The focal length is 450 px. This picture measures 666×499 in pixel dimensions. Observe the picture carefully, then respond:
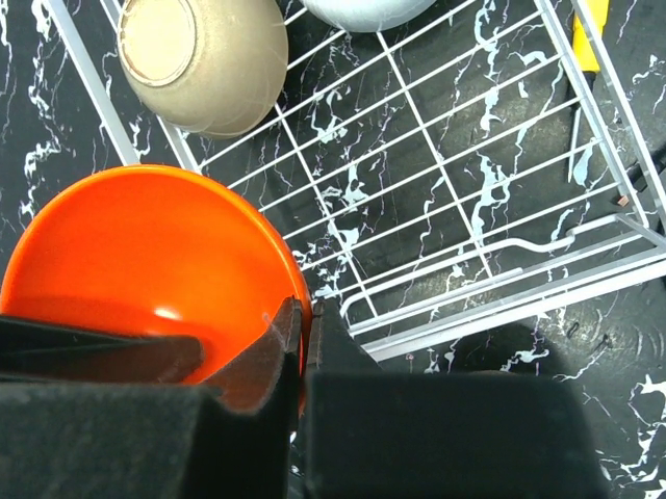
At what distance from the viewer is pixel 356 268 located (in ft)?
1.21

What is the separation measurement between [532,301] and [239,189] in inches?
10.53

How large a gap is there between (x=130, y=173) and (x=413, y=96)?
23.6 centimetres

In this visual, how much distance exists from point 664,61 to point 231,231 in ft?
0.92

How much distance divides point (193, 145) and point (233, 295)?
0.869ft

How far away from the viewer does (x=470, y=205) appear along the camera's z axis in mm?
326

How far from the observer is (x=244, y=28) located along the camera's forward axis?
0.908 ft

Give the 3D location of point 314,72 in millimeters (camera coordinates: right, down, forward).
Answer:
(-14, -137, 348)

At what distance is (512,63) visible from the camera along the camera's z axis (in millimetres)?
298

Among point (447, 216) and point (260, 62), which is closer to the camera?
point (260, 62)

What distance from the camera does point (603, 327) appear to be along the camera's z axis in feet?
1.02

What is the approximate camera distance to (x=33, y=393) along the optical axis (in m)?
0.03

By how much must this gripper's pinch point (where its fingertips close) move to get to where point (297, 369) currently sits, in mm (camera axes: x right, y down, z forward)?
(1, 4, -64)

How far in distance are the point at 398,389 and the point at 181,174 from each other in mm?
123

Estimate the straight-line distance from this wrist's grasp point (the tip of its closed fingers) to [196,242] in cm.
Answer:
5.4

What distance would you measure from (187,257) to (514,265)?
0.783ft

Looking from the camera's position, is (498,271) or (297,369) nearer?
(297,369)

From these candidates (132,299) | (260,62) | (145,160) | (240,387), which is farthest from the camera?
(145,160)

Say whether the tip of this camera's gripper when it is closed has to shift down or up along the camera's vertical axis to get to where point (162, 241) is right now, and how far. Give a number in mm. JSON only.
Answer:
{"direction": "up", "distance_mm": 22}

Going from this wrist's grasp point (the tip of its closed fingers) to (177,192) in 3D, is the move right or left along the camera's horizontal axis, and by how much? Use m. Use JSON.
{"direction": "left", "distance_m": 0.045}

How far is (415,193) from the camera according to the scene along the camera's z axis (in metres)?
0.34

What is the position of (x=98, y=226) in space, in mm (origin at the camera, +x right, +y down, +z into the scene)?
(-86, -9, 164)

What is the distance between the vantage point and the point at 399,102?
0.33 meters

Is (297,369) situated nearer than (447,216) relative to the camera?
Yes

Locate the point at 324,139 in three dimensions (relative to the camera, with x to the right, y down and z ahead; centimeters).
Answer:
(-0.7, -8.6, 35.6)

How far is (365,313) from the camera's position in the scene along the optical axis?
0.37 meters

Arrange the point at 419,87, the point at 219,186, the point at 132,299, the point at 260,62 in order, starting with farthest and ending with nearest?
the point at 419,87 → the point at 260,62 → the point at 132,299 → the point at 219,186
